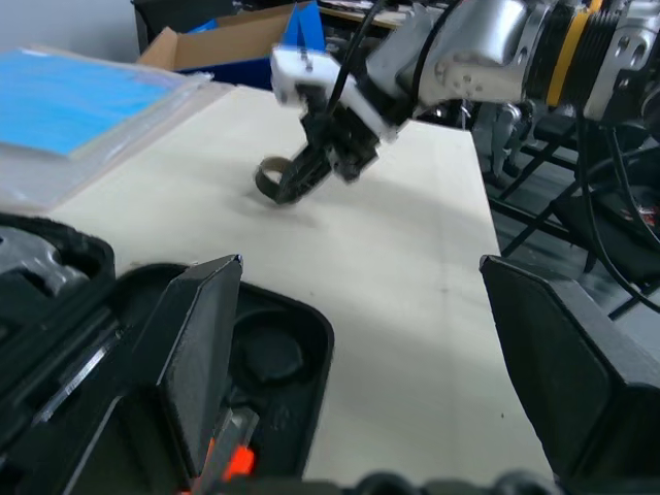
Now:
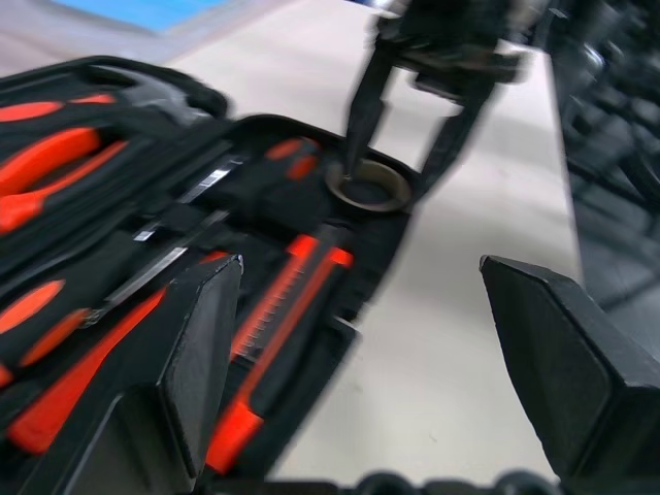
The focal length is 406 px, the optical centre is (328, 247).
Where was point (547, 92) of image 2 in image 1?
[478, 179]
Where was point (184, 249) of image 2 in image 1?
out of view
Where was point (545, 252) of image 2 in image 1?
[498, 394]
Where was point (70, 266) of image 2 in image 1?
out of view
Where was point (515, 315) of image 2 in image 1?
on the gripper
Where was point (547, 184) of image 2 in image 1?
hidden
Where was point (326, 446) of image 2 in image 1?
out of view
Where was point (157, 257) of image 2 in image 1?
out of view
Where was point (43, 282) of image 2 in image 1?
out of view
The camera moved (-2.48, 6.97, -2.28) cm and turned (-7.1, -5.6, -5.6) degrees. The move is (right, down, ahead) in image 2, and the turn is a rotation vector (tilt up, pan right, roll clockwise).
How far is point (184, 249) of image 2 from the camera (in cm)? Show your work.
In image 1: out of view, so can't triangulate
Estimated depth ≈ 19.6 cm
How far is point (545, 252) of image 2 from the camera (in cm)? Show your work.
In image 1: (498, 394)
Lens distortion: small
Without the rotation = (498, 394) rotated by (7.1, 5.6, 5.6) degrees = (526, 362)
Parallax in y = 362 − 252 = 110 px
Pixels from centre = 362 − 247 = 115 px
Depth = (focal length × move down − pixels from centre × move ahead) / parallax = (406 × 6.97 − 115 × (-2.28)) / 110 = (2829.82 − (-262.2)) / 110 = 3092.02 / 110 = 28.1 cm
